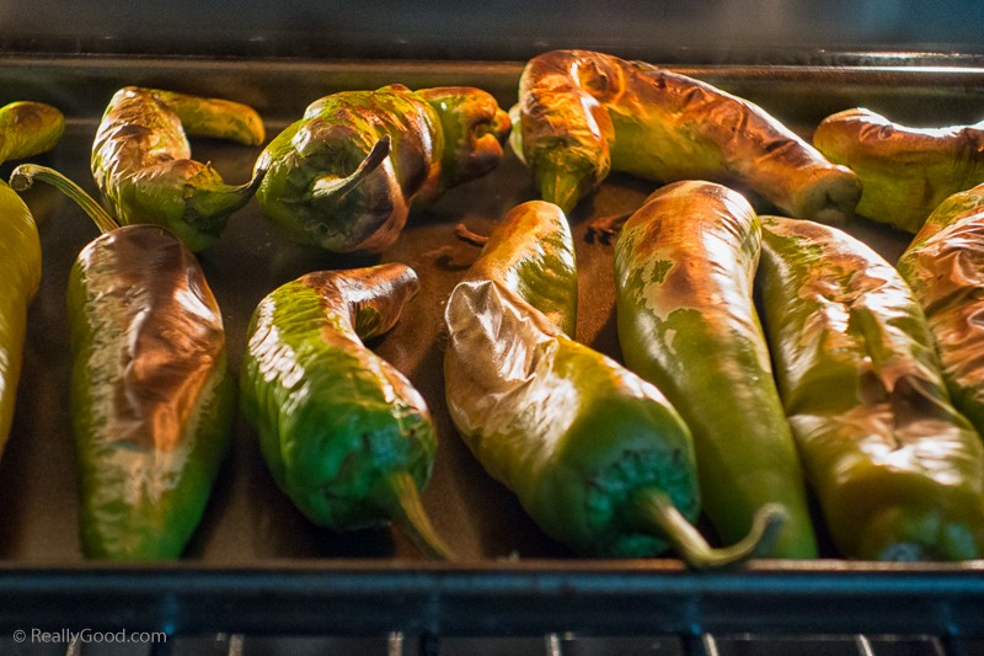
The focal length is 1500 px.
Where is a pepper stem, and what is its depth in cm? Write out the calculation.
Location: (691, 537)
Endpoints: (634, 517), (771, 544)
Apparent size = √((771 - 634)² + (544 - 517)²) = 140 px
Real size ≈ 4.0 cm
Depth = focal length · real size / apparent size = 1500 · 4.0 / 140 = 42.9 cm
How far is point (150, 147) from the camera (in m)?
0.642
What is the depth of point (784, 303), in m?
0.564
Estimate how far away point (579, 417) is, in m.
0.463
